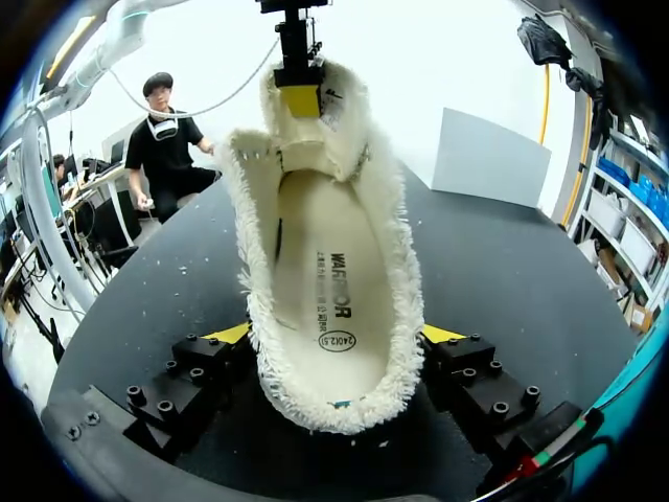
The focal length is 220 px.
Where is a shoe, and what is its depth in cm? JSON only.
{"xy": [330, 277], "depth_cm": 12.9}
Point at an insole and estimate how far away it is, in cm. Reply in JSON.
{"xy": [332, 298], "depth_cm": 12.0}
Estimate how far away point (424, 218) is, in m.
0.25
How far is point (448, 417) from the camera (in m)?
0.08
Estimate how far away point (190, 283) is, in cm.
14.8
